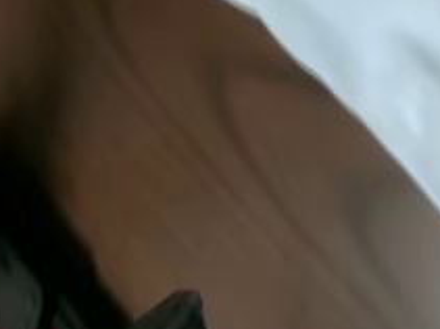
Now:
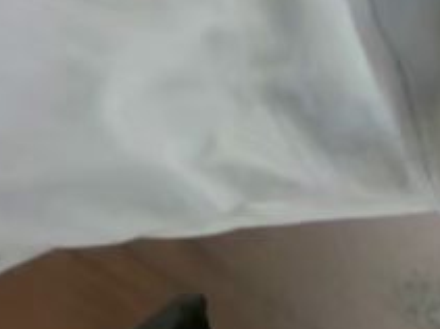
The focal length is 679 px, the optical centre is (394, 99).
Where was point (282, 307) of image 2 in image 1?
out of view
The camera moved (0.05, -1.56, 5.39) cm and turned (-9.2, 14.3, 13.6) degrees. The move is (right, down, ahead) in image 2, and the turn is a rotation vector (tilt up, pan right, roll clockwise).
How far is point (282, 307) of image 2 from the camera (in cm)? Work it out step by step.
Match in image 1: out of view, so can't triangulate
Depth ≈ 21.0 cm
